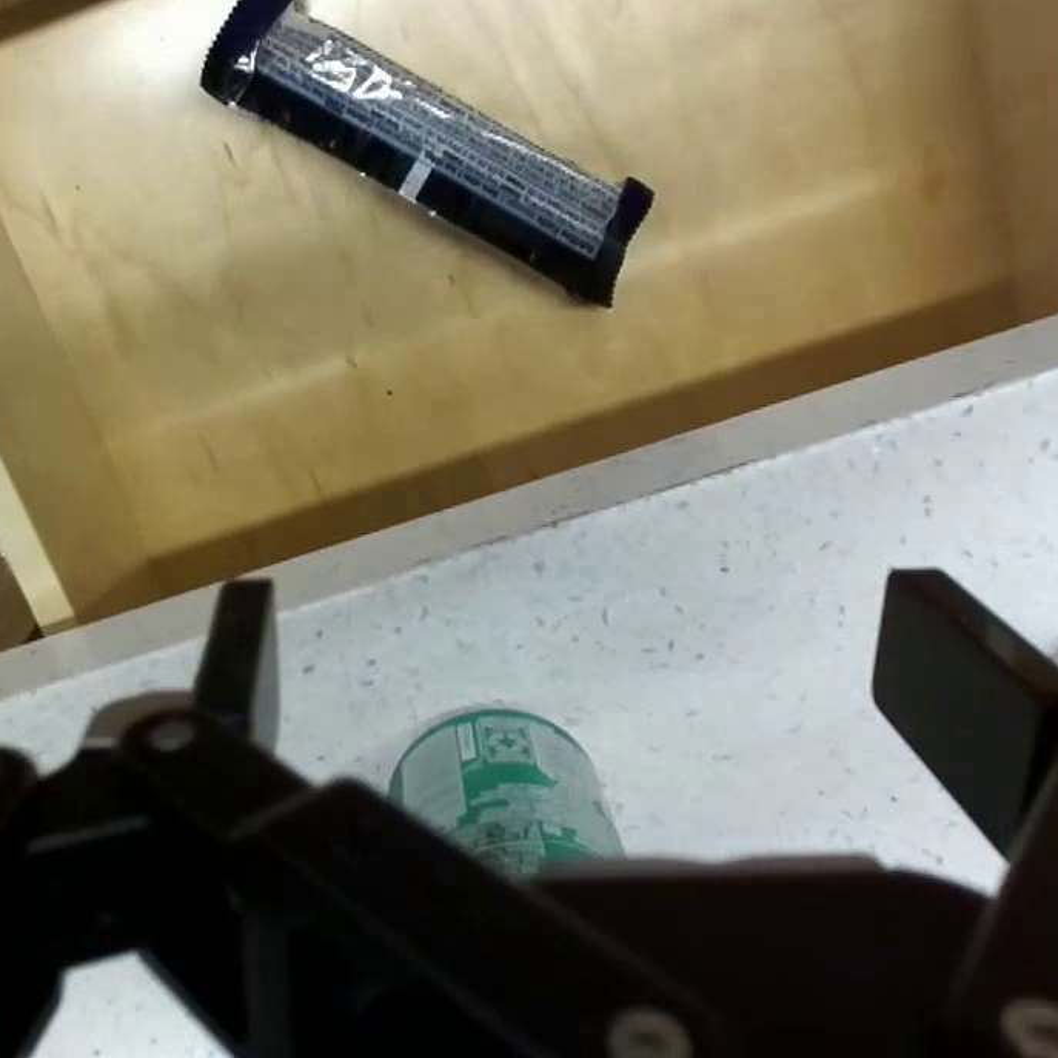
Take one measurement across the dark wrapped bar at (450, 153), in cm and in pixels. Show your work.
Physical span ≈ 15.5 cm
Endpoints: (225, 21), (624, 256)
Span in pixels = √((624 − 225)² + (256 − 21)²) = 463 px
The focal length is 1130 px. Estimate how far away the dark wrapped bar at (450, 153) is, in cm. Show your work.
Depth = focal length × physical span / span in pixels = 1130 × 15.5 / 463 = 37.8 cm
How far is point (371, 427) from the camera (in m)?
0.428
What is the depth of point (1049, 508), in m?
0.281
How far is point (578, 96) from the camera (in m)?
0.391
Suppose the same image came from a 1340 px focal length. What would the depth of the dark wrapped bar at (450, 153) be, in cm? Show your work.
Depth = focal length × physical span / span in pixels = 1340 × 15.5 / 463 = 44.9 cm
